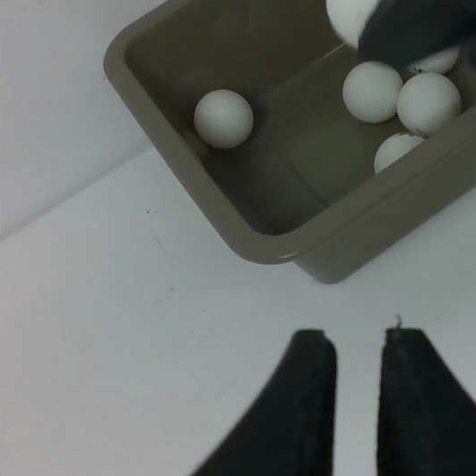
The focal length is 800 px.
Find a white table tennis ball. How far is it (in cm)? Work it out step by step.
Pixel: (223, 114)
Edges: (202, 98), (244, 140)
Size in the image = sqrt((244 - 202)^2 + (140 - 98)^2) = 59 px
True size: about 3.9 cm
Distance from the camera = focal length * true size / size in the image = 800 * 3.9 / 59 = 52.9 cm
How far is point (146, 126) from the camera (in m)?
0.46
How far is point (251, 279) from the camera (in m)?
0.48
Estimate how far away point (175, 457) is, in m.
0.43
